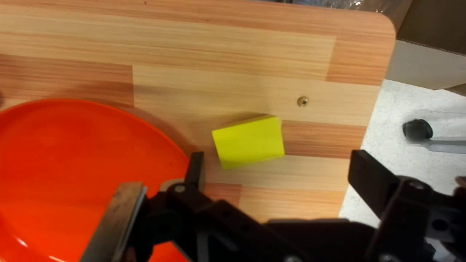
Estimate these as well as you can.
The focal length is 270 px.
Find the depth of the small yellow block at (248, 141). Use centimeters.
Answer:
18.3 centimeters.
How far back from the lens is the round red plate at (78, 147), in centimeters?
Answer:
The camera is 19.2 centimeters from the round red plate at (78, 147).
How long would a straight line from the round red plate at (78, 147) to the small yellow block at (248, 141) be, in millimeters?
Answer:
That's roughly 122 millimeters.
